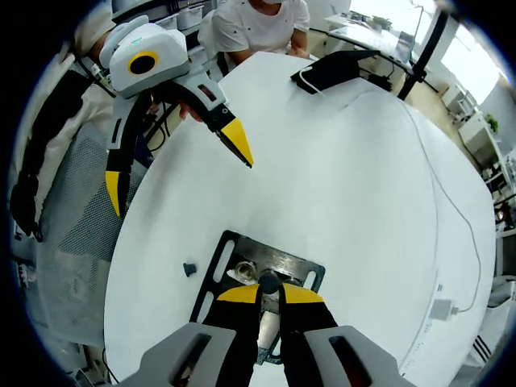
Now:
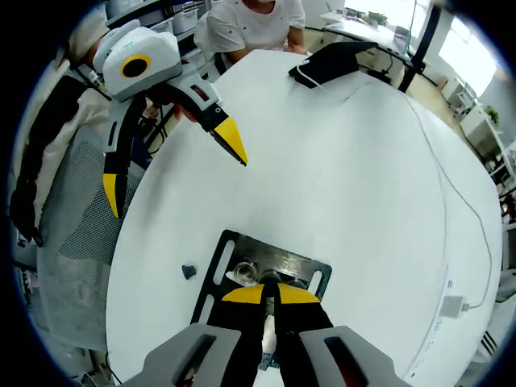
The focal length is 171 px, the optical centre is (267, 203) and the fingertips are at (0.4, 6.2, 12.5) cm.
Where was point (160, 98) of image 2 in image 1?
[165, 97]
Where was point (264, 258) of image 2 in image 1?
[262, 258]
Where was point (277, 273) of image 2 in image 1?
[275, 272]
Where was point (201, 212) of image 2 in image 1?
[203, 212]
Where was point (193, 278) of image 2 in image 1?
[194, 276]
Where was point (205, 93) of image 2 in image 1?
[213, 93]
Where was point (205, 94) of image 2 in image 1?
[212, 94]
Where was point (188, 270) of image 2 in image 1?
[189, 268]
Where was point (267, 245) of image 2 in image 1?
[265, 246]
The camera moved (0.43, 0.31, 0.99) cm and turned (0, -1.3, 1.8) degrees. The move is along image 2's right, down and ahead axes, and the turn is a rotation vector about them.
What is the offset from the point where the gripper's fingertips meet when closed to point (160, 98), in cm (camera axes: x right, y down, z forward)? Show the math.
Match in image 1: (165, 97)
Lens distortion: too large to triangulate
Depth by eye ≈ 14.7 cm
Right of the camera ≈ -12.9 cm
Down from the camera ≈ -12.7 cm
From the fingertips = (right, down, depth) - fingertips = (-12.9, -12.7, 14.7) - (0.4, 6.2, 12.5) = (-13.3, -18.9, 2.2) cm
Would closing now pinch that exact spot? no
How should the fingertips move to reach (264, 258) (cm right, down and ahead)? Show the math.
Match in image 1: (262, 258)
Lens distortion: small
With the camera's turn undone = (262, 258) rotated by (0, 1.3, -1.8) degrees = (268, 258)
Shift in x = 268 - 264 = 4 px, too small to triangulate
Depth by eye ≈ 15.1 cm
Right of the camera = (x - centre x) × depth / focal length = (264 - 267) × 15.1 / 171 = -0.3 cm
Down from the camera = (y - centre y) × depth / focal length = (258 - 203) × 15.1 / 171 = 4.9 cm
From the fingertips = (right, down, depth) - fingertips = (-0.3, 4.9, 15.1) - (0.4, 6.2, 12.5) = (-0.7, -1.3, 2.6) cm
Would closing now pinch that exact spot? no
